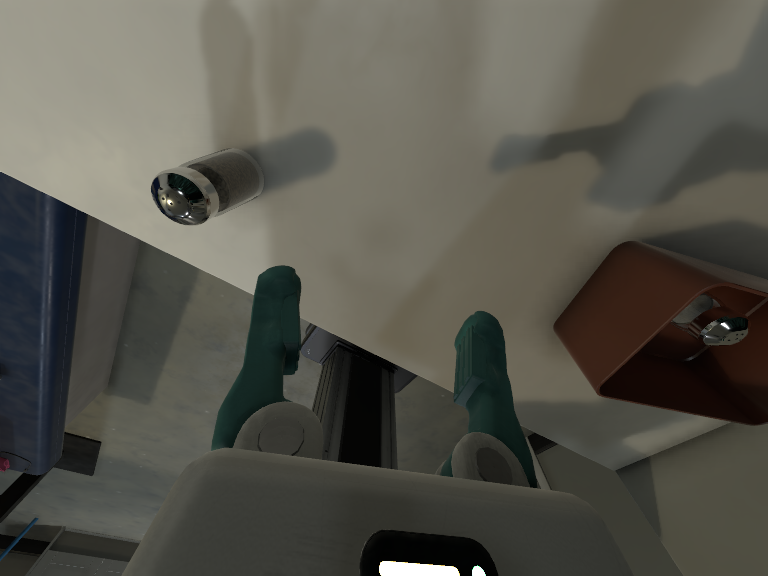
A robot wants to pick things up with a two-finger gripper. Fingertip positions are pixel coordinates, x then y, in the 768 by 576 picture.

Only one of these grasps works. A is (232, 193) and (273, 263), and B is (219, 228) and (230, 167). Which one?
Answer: B

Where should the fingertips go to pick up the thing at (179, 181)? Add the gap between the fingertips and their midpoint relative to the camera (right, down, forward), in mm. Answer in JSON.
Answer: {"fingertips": [[173, 146], [229, 228]], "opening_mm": 55, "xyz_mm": [-122, -66, 182]}

